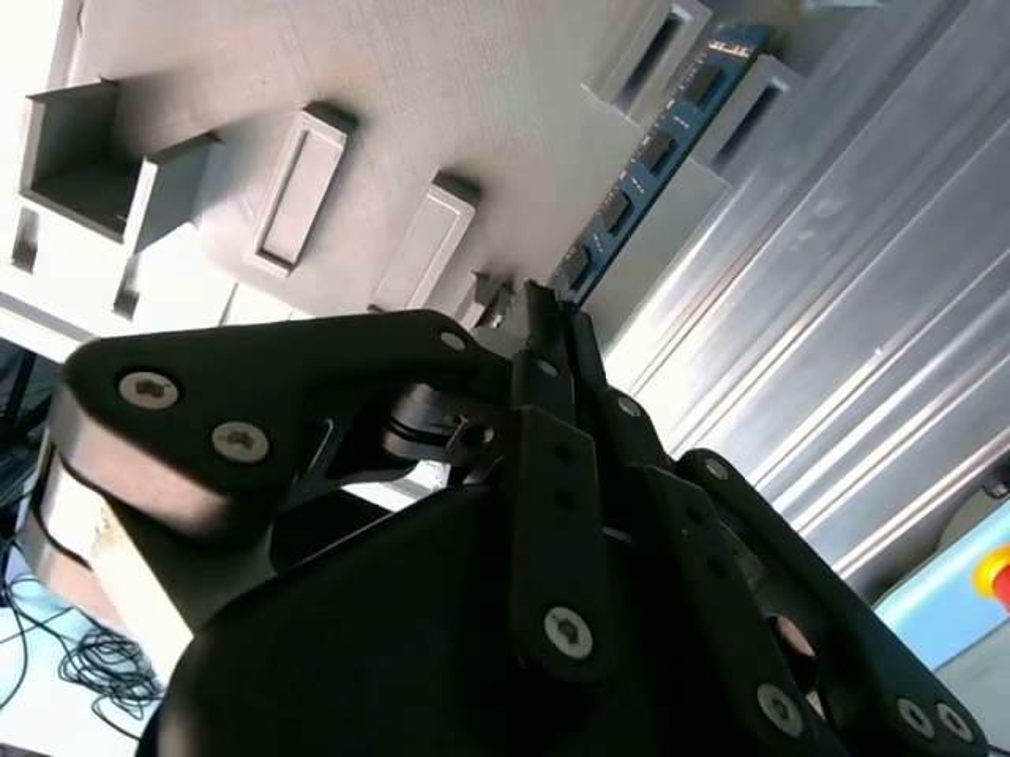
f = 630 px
For the grey plastic holder plate at (317, 141), is its width over 1.6 inches?
No.

How long is the grey plastic holder plate at (317, 141) from one end to the other? Give it in inches.
2.4 inches.

